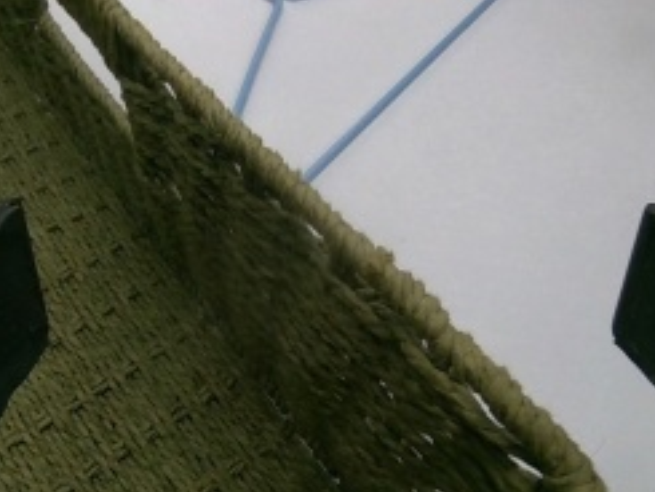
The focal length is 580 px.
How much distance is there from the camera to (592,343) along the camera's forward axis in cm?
25.6

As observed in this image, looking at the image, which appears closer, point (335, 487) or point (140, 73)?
point (140, 73)

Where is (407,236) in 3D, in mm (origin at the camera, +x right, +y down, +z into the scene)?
(37, -4, 276)

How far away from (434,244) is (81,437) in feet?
0.562

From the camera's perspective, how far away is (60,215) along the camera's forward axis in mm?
246

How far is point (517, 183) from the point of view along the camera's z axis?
31.2 cm

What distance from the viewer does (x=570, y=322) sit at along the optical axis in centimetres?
26.1

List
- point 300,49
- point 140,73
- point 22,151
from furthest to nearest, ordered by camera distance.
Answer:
point 300,49
point 22,151
point 140,73

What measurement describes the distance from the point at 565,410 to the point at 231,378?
0.133 meters

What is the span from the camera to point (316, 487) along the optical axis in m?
0.195

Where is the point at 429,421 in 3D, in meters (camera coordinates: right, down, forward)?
(0.021, 0.036, 0.117)

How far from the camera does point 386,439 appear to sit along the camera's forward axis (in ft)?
0.458

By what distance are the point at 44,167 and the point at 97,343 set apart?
98mm

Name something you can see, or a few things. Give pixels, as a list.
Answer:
- hanger (359,36)

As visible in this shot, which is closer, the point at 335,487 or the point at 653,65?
the point at 335,487

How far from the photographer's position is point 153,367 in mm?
212

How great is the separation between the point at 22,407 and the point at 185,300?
70 millimetres

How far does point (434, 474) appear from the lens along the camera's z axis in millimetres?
128
